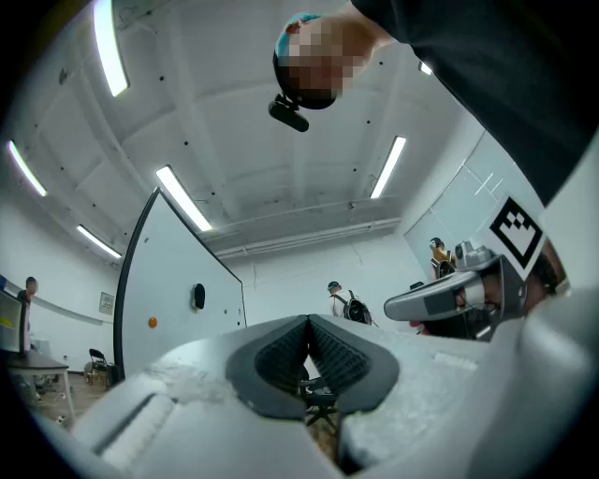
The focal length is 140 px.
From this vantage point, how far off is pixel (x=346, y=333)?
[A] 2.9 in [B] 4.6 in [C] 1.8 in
A
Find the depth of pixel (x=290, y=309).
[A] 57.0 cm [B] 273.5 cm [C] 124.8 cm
B
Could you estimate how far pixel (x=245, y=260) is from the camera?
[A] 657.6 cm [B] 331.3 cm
B
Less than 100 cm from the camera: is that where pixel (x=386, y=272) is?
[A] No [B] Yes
A
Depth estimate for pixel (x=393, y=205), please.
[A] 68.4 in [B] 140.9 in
B
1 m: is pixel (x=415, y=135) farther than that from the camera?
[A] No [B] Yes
B
